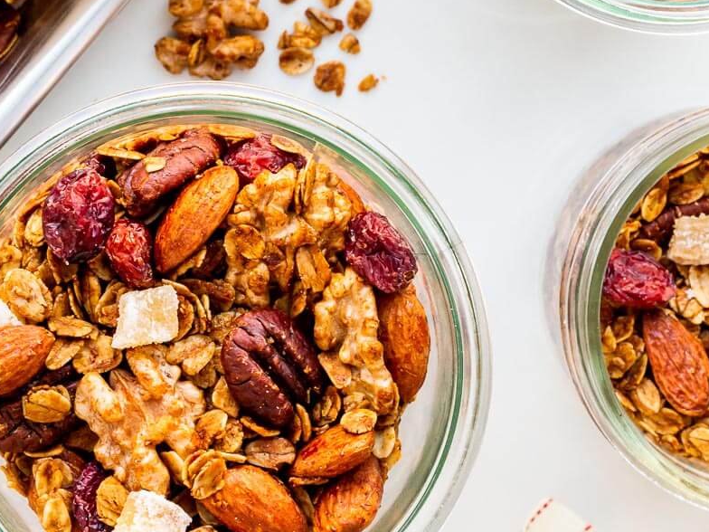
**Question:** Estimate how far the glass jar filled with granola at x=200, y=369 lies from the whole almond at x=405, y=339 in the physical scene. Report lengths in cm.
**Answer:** About 3.9 centimeters.

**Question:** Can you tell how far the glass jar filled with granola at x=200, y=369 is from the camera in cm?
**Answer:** About 36.9 centimeters.

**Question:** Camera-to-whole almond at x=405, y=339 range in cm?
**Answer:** About 37.1 centimeters.

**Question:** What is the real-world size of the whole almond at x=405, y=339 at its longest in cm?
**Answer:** About 2.2 centimeters.

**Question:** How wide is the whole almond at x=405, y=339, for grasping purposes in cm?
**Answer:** About 1.0 centimeters.

